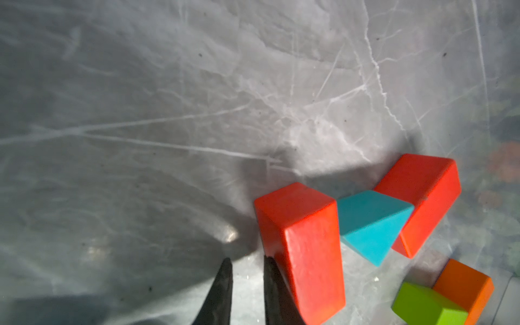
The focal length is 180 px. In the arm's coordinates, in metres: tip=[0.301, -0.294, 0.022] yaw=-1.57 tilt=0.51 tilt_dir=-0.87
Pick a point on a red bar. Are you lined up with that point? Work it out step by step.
Red bar: pixel (304, 253)
Spot straight below the gripper: (248, 256)
Offset right in the image ≈ 0.011 m
Offset up in the image ≈ 0.018 m
Image right, in the arm's axes = (cos(yaw), sin(yaw)) = (cos(-1.57), sin(-1.57)) = (0.001, -1.000)
Image up, in the arm's axes = (-sin(yaw), cos(yaw)) = (1.000, 0.001)
Move = offset right × image right + offset up × image up = 0.011 × (0.001, -1.000) + 0.018 × (1.000, 0.001) = (0.018, -0.011) m
Goal = tip + move = (0.301, -0.294) + (0.018, -0.011) = (0.319, -0.305) m
Distance to move = √(0.018² + (-0.011)²) = 0.021 m
Lined up (within 0.02 m)? 0.021 ≥ 0.02, so no
